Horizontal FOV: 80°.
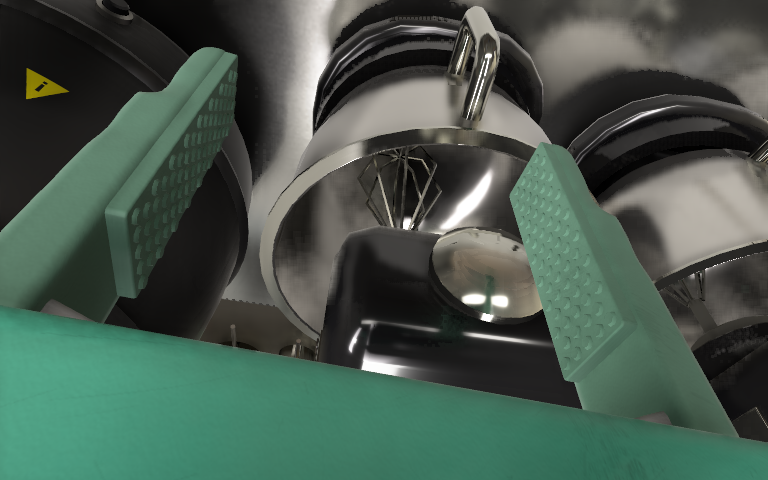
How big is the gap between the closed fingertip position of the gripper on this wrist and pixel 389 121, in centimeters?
11.9

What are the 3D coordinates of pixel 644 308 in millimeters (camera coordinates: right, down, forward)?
(52, 14, 93)

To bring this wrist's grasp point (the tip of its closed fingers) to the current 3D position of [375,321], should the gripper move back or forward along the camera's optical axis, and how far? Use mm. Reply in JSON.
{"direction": "forward", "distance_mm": 22}

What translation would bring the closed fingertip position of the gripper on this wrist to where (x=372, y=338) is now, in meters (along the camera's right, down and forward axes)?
(-0.005, 0.069, 0.021)

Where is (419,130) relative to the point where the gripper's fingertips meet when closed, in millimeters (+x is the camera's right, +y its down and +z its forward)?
(16, -20, 88)

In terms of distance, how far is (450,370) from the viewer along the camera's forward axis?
16.9cm

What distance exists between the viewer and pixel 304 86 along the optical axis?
434mm

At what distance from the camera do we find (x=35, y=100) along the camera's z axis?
25.5 centimetres

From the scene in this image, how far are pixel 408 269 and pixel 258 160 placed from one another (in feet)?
1.159

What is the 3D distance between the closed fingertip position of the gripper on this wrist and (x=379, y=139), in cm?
9.3

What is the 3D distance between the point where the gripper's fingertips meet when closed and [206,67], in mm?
54

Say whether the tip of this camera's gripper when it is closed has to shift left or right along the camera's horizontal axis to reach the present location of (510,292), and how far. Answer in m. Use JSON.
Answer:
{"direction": "right", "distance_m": 0.045}

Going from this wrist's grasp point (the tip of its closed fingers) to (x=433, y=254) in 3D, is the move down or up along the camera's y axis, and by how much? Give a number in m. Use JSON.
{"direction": "down", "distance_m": 0.040}

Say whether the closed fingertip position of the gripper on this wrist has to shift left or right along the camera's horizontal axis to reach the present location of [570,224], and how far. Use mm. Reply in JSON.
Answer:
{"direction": "right", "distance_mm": 45}

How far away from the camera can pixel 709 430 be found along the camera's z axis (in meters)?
0.074

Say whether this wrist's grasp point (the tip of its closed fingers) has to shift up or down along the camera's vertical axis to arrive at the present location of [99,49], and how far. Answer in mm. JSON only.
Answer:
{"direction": "up", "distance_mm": 90}

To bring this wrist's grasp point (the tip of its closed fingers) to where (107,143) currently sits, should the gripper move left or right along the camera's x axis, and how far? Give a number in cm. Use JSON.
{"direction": "left", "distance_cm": 5.1}

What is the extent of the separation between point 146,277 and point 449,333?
108 mm

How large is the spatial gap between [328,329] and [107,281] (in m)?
0.102

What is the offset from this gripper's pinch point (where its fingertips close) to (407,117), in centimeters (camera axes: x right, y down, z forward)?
(1.2, -3.4, 11.4)
